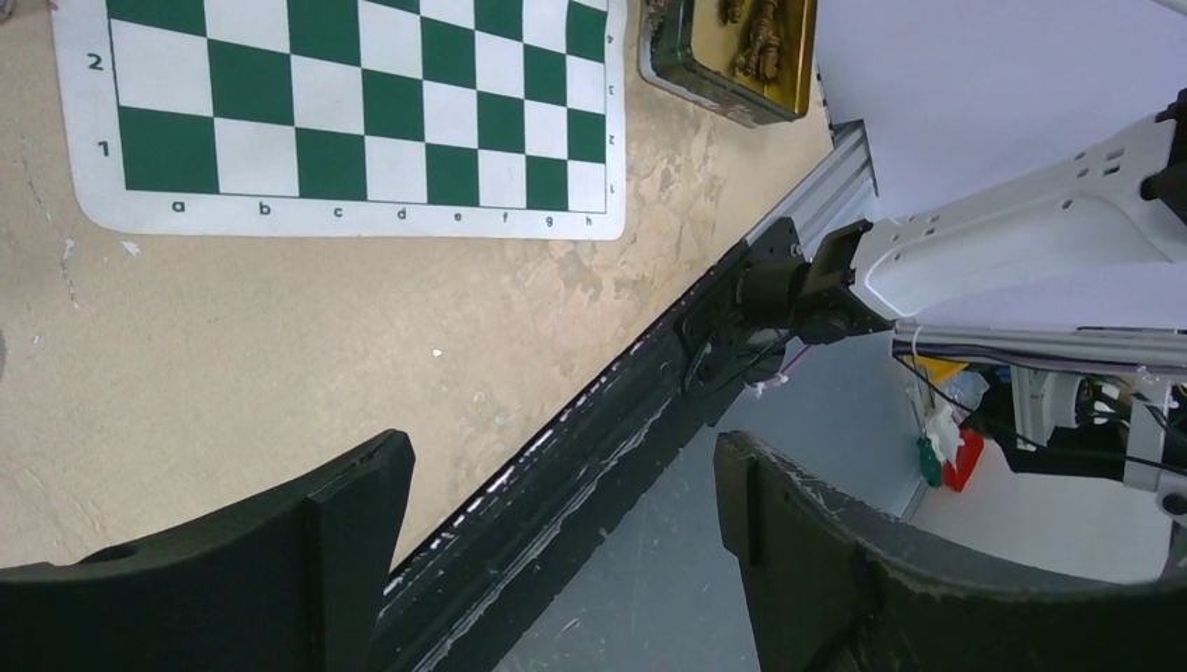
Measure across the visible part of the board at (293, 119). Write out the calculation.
Real size ≈ 33.4 cm
Edges: (65, 119), (623, 119)
Apparent size = 623 - 65 = 558 px
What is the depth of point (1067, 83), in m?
0.553
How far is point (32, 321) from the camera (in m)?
0.257
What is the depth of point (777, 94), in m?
0.574
